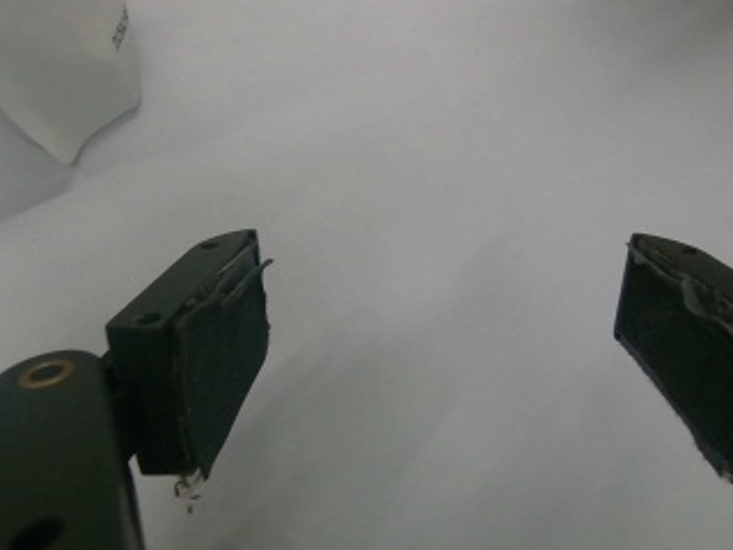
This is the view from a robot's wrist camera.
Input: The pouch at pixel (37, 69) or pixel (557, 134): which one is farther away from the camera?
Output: pixel (557, 134)
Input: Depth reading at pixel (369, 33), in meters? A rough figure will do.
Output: 0.20 m
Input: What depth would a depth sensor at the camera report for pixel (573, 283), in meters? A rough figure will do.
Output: 0.15 m
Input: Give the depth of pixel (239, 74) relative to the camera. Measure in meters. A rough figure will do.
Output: 0.18 m
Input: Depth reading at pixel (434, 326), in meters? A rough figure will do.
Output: 0.14 m
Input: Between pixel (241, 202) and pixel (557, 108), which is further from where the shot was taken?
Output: pixel (557, 108)
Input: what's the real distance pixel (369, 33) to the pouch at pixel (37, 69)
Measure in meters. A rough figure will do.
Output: 0.11 m
